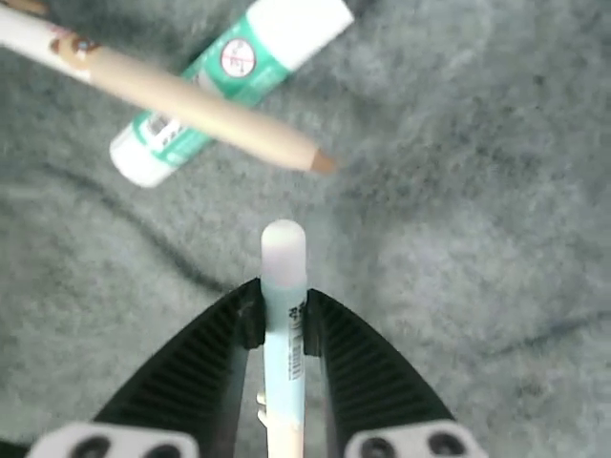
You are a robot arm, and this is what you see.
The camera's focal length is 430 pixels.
Is the distance from the camera to the surface at <216, 99> greater than the distance to the surface at <194, 404>? Reply YES or NO.
Answer:
YES
Which sits further from the lens, the surface at <403, 410> or the glue stick at <238, 81>? Tell me briefly.
Answer:
Probably the glue stick at <238, 81>.
Find a pen and give the pixel.
Answer:
<284, 263>
Give a pixel on a pencil, and its distance along the optical axis in mm.
Answer:
<190, 106>, 115 millimeters
